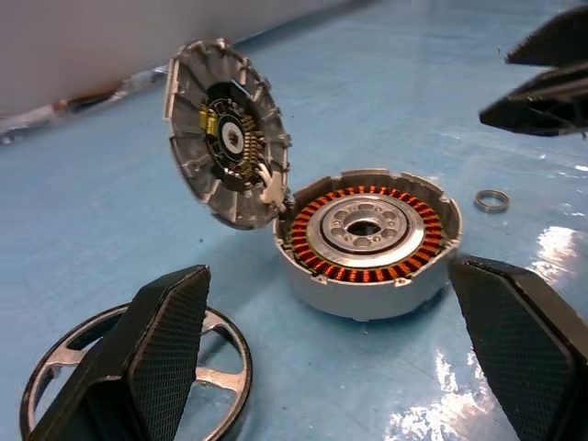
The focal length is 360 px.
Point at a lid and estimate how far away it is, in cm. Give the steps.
Pixel: (231, 142)
Endpoints: (192, 43), (262, 226)
Size in the image = sqrt((262 - 192)^2 + (226 - 43)^2) = 196 px
Real size ≈ 8.9 cm
Distance = focal length * real size / size in the image = 360 * 8.9 / 196 = 16.3 cm
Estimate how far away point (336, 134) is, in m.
0.315
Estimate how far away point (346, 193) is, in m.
0.218
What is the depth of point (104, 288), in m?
0.216
